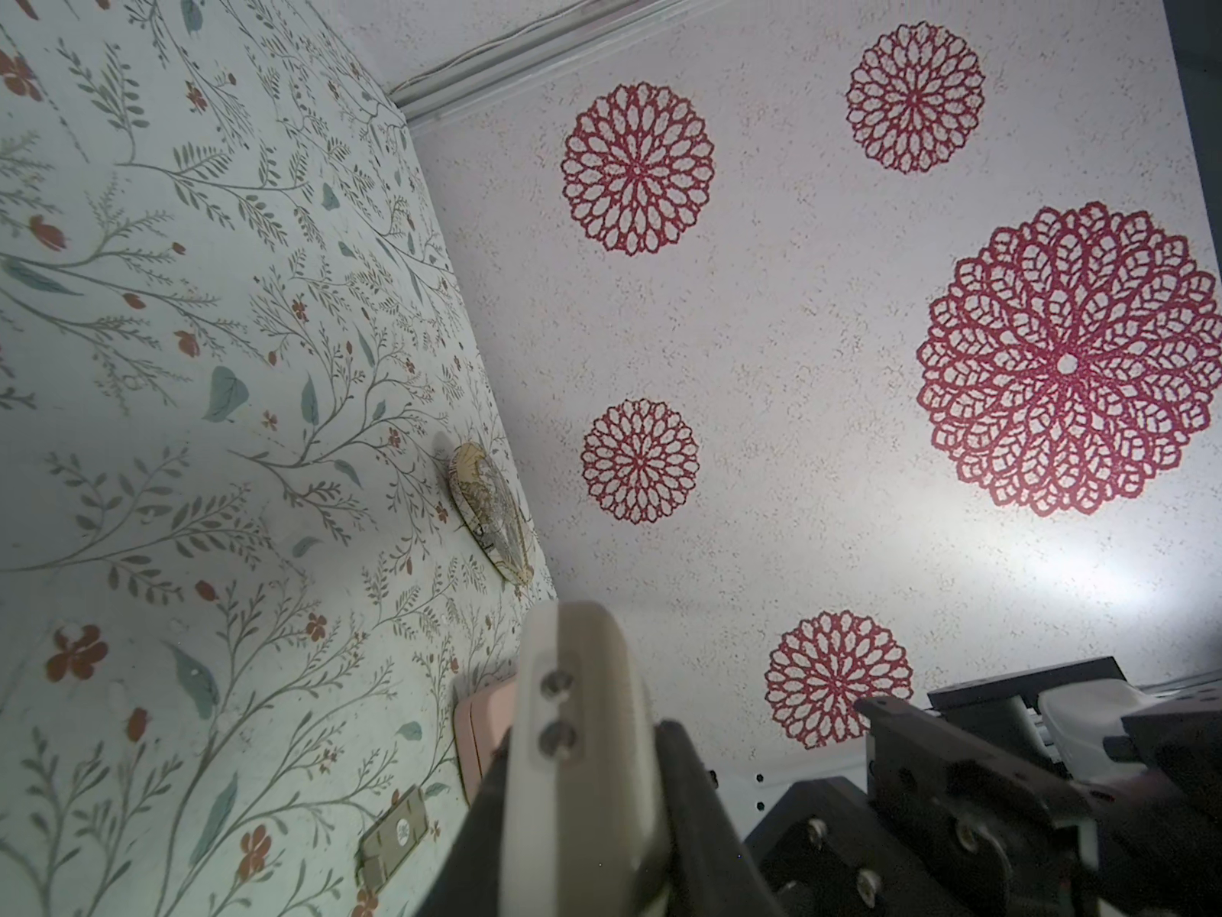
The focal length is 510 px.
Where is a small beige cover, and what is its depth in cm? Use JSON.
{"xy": [486, 504], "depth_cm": 46.3}
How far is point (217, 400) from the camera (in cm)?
24.0
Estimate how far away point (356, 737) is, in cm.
26.5
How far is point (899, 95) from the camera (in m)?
0.662
